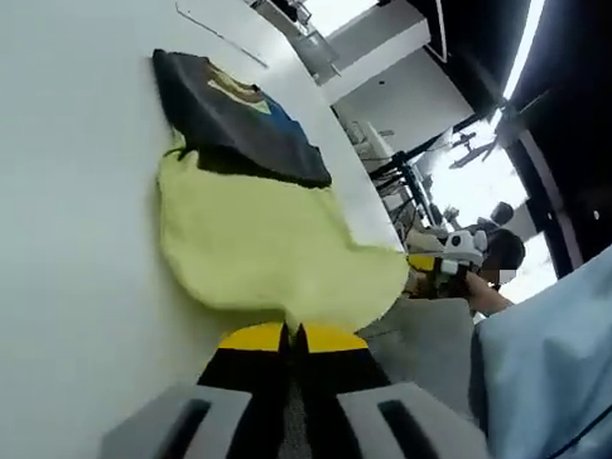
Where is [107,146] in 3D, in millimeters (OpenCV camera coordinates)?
(-155, -62, 158)

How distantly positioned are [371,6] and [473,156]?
4.44 metres

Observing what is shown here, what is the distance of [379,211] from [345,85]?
4194 mm

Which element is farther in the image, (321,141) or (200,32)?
(321,141)

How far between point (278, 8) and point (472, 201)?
4.10m

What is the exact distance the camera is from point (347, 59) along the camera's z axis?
146.22 inches

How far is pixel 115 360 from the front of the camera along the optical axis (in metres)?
0.11

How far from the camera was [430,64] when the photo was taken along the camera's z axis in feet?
13.51

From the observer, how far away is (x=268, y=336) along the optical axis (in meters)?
0.10

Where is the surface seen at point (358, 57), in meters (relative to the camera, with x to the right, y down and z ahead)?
(0.913, -2.781, 3.625)

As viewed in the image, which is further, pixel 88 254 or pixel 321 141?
pixel 321 141

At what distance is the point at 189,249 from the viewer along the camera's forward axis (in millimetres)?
177

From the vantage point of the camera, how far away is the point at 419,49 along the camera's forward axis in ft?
13.56

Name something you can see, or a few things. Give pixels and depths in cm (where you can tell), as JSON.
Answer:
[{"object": "yellow-green cloth panel", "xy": [254, 255]}, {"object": "white round table", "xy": [13, 204]}, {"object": "dark folded shirt", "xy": [234, 124], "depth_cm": 28.6}]

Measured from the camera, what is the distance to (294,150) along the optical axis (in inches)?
15.56

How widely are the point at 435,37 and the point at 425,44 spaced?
66.7cm

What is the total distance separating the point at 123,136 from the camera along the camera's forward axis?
174mm

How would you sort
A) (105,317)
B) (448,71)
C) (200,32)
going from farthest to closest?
(448,71) > (200,32) > (105,317)
